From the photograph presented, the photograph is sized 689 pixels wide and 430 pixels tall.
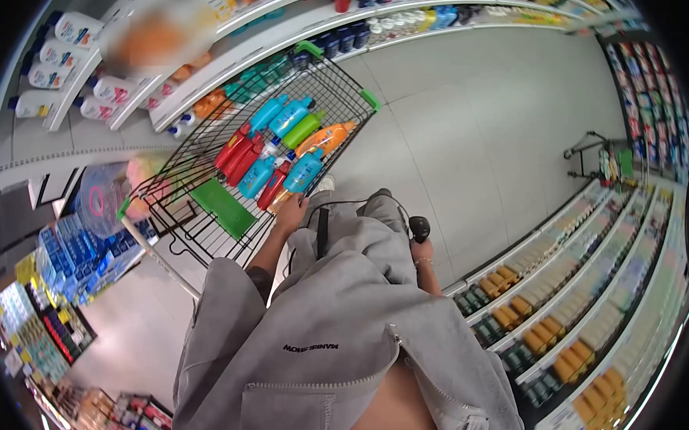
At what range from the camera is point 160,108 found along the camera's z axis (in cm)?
78.3

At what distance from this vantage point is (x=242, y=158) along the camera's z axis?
34.89 inches

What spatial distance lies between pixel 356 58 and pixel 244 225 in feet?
4.109

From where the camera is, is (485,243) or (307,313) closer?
(307,313)

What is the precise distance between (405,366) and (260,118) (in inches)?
37.76

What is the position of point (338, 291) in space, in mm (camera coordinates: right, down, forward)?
(-9, 112, 337)

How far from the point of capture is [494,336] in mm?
1176

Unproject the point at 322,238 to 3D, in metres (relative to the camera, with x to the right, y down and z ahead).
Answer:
(-0.050, 0.054, 0.549)

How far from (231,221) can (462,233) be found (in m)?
1.564

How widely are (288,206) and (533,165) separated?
208.1 cm

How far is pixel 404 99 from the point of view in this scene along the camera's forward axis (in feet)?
4.714

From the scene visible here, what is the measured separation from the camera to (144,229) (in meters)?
0.896

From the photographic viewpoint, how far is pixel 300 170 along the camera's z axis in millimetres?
909

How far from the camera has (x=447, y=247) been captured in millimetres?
1679

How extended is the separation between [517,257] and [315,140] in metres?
1.747

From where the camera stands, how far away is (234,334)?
0.734 ft

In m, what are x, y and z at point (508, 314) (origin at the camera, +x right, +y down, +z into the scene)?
(1.117, 0.656, 1.234)

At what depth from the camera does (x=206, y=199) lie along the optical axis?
780 mm

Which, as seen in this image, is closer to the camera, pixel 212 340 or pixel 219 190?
pixel 212 340

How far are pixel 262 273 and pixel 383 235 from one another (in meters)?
0.259

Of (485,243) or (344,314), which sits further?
(485,243)

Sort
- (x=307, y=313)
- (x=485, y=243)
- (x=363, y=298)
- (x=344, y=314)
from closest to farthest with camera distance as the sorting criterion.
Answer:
(x=307, y=313) → (x=344, y=314) → (x=363, y=298) → (x=485, y=243)

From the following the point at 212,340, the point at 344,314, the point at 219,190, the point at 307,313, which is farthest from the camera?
the point at 219,190
